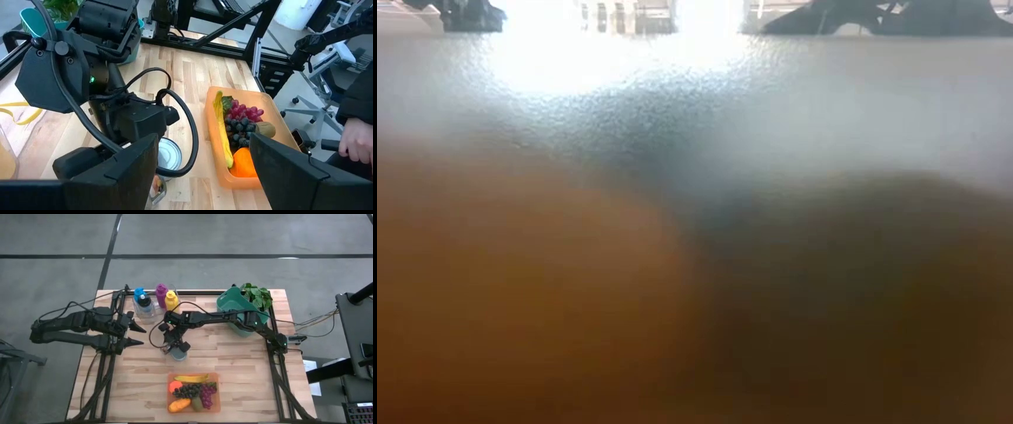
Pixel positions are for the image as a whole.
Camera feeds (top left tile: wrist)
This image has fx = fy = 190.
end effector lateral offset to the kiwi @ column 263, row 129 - right by 17 cm
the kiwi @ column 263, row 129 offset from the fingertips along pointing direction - 32 cm
